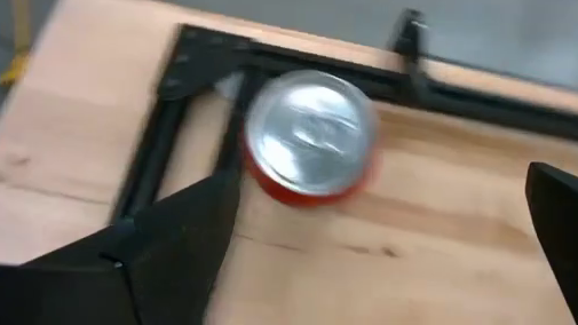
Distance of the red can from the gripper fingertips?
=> 2.5 inches
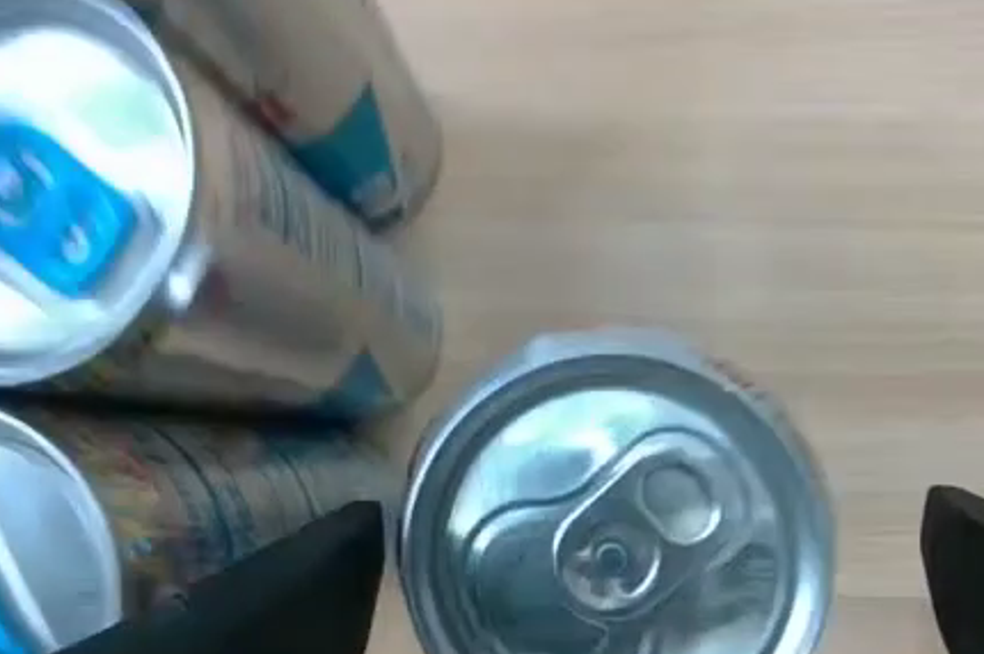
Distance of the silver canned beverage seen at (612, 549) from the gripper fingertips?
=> 0.5 inches
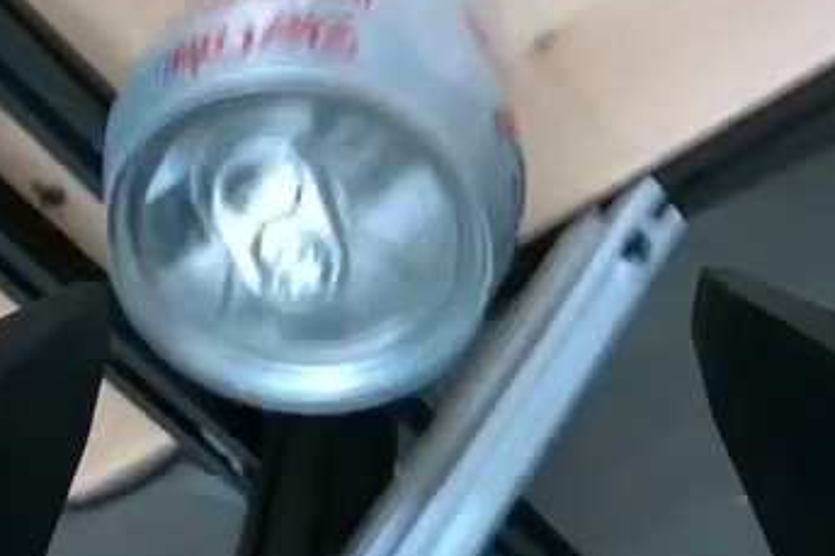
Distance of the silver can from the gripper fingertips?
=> 1.0 inches
